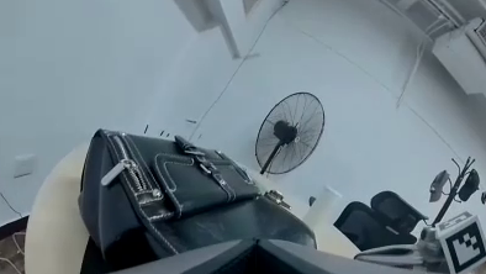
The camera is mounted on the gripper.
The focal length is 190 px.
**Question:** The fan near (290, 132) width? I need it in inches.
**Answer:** 19.6 inches

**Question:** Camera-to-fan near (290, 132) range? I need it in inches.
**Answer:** 62.0 inches

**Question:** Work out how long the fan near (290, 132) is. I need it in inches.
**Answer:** 29.7 inches

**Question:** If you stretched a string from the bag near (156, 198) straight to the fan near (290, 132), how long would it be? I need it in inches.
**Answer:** 58.7 inches

